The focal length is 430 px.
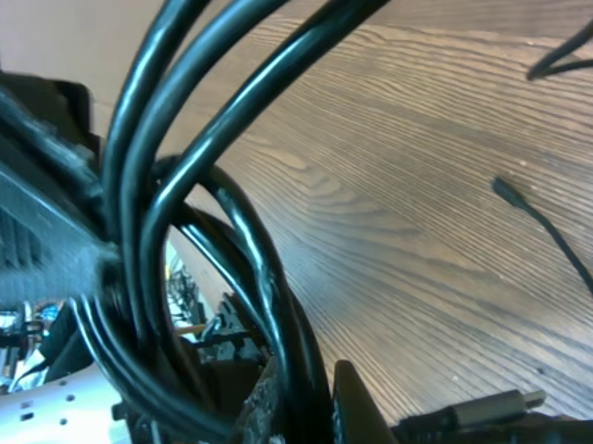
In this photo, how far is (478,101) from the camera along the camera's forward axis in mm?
324

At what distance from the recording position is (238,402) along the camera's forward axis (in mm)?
421

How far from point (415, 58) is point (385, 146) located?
0.08 m

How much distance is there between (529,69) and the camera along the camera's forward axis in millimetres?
293

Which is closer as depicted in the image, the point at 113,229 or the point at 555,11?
the point at 113,229

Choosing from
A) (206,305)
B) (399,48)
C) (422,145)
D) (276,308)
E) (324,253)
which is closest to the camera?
(276,308)

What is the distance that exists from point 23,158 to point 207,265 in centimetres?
58.7

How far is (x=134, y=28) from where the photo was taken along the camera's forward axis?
788 mm

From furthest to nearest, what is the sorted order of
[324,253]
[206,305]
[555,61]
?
[206,305]
[324,253]
[555,61]

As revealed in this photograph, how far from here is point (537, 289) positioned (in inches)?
10.56

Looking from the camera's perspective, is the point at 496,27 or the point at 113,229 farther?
the point at 496,27

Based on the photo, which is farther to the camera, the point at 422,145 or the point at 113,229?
the point at 422,145

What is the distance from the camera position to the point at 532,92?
0.29m

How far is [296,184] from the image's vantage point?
51.0 cm

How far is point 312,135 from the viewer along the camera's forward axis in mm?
499

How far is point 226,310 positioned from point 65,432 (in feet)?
0.76

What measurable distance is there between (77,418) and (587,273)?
15.09 inches

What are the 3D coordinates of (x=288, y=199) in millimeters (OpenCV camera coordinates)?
(-9, -27, 520)

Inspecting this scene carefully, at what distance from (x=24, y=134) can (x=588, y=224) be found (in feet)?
0.93

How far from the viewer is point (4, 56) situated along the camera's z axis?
2.374ft

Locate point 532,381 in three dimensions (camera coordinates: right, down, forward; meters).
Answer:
(0.151, 0.102, 0.263)

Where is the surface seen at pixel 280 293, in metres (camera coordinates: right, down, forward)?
(-0.003, 0.014, 0.082)

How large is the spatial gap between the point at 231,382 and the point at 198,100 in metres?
0.56
